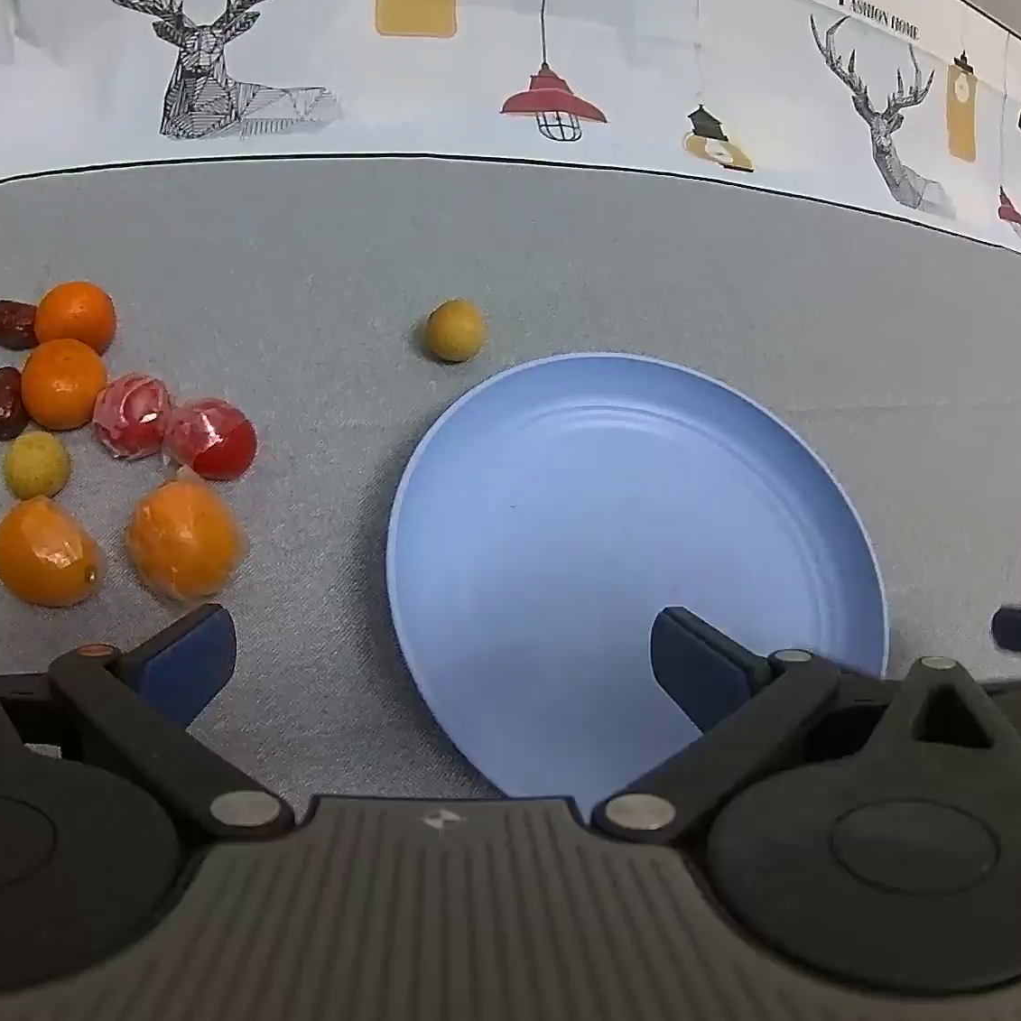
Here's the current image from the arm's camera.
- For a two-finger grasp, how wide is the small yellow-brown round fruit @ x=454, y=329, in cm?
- about 2.7 centimeters
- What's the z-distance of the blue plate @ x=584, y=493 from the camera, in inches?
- about 10.4 inches
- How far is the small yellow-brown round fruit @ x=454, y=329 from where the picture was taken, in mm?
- about 296 millimeters
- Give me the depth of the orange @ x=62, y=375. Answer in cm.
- about 23.4 centimeters
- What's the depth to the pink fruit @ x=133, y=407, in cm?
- about 23.7 centimeters
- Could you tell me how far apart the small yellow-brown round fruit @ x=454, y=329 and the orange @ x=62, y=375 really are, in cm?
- about 17.0 centimeters
